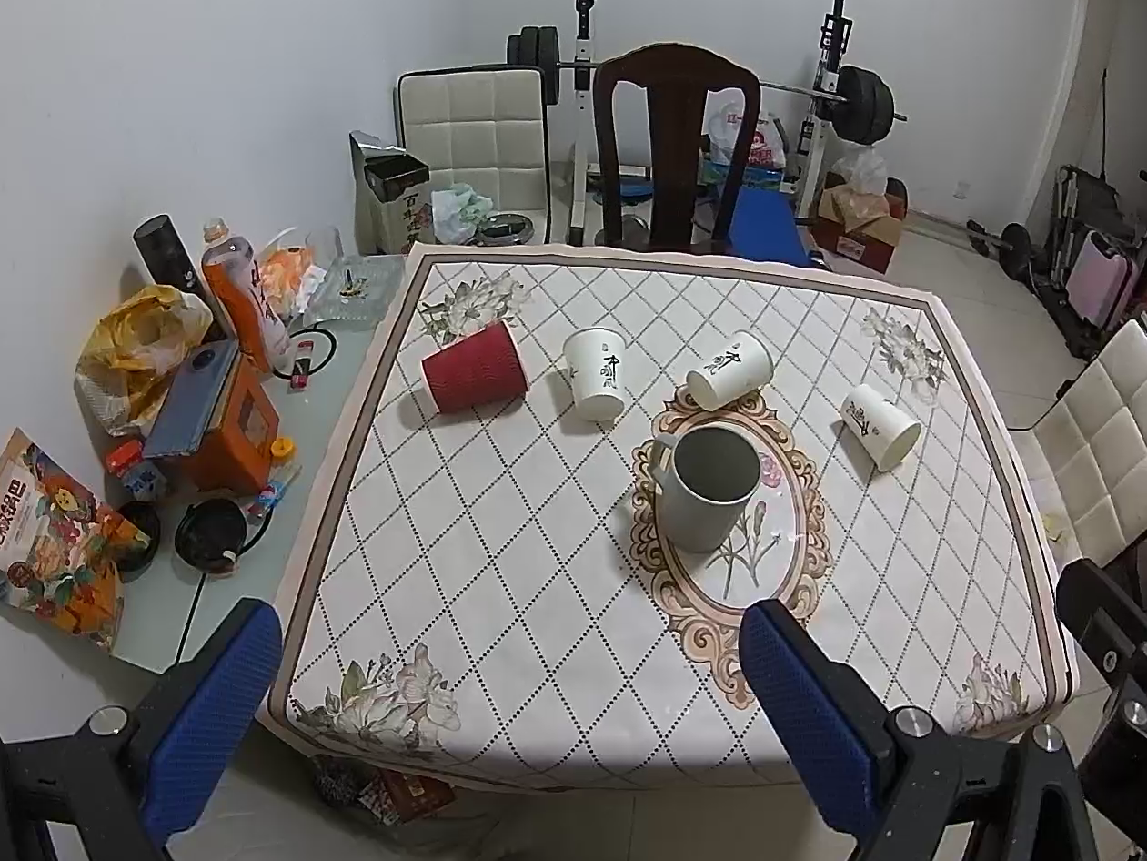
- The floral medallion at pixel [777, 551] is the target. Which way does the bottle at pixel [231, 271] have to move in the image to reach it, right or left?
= right
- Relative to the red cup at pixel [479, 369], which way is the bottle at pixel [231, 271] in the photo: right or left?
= left
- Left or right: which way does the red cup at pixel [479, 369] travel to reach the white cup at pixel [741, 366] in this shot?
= right
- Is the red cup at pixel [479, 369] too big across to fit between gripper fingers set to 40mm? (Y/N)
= Y
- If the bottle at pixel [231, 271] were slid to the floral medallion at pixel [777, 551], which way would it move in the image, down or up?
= down
